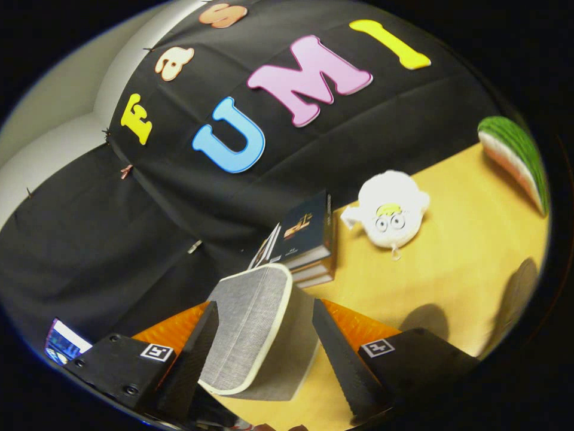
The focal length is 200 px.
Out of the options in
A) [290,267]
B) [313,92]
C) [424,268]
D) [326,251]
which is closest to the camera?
[424,268]

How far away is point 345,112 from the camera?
1.811 feet

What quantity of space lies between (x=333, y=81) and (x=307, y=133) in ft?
0.815

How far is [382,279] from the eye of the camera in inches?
13.35

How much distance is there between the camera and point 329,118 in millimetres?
585

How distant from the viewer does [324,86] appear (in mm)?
507

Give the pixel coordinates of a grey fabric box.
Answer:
[250, 325]

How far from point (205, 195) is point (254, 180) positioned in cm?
29.0

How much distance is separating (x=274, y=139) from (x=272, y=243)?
439 millimetres

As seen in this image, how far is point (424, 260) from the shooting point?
0.982 ft

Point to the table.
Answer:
(453, 251)

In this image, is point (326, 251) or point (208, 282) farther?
point (208, 282)

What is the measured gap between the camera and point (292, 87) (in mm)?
534

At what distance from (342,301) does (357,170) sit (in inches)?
20.45

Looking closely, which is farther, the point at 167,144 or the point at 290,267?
the point at 167,144

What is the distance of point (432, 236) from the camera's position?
0.320m

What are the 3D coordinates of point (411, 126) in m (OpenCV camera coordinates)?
(0.433, -0.350, 0.501)

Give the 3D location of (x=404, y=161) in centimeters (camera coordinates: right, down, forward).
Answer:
(42.7, -22.4, 59.0)

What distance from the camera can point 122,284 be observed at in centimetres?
64.9
